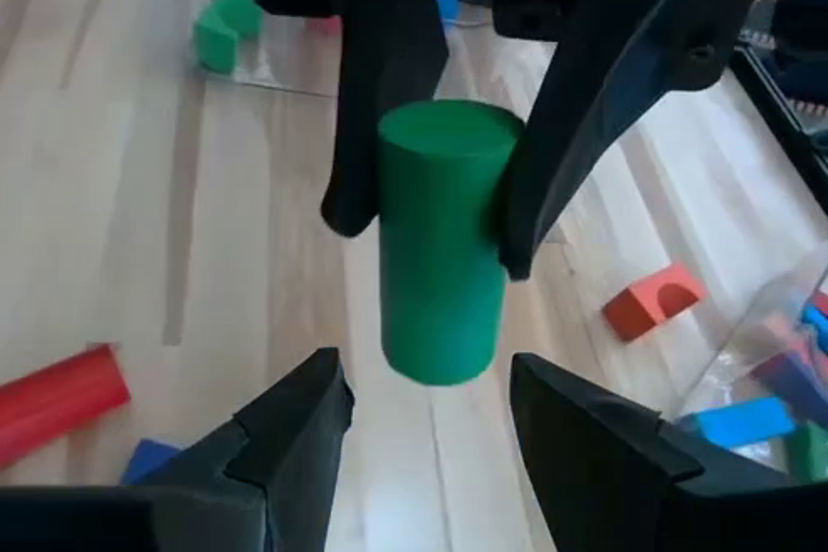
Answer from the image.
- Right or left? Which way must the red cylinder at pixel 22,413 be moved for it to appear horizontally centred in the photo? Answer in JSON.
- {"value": "right"}
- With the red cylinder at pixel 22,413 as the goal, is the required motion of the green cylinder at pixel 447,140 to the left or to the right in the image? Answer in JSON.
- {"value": "left"}
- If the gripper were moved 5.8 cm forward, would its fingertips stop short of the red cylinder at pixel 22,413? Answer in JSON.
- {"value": true}
